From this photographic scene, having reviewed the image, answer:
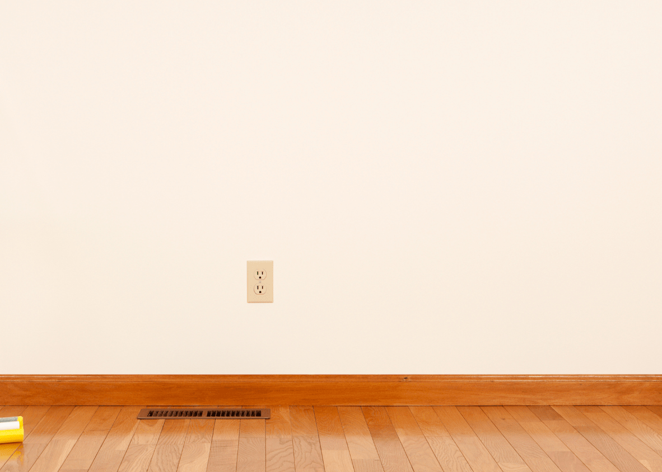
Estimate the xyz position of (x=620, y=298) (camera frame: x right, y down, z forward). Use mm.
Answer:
(725, 154, 2294)

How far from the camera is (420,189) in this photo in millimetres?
2220

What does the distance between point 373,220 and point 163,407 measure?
704 mm

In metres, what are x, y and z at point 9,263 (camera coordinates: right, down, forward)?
(-0.81, 0.07, 2.17)

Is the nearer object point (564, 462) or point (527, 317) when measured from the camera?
point (564, 462)

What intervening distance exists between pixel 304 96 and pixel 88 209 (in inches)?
24.0

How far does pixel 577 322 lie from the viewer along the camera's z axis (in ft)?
7.53

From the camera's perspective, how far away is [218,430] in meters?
2.04

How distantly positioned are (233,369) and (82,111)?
75cm

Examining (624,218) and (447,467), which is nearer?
(447,467)

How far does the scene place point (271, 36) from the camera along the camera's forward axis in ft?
7.05

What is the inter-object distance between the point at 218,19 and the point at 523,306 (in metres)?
1.05

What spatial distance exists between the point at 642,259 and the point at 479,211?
0.43 metres

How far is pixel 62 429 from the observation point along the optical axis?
2020mm

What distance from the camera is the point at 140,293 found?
2.21 m

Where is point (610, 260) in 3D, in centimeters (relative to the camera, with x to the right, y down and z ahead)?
(70, 6, 228)

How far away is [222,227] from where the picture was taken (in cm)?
220

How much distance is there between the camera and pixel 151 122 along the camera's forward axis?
7.07 ft

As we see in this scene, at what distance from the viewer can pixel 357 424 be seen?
211 cm

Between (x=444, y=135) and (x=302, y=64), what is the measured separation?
393mm
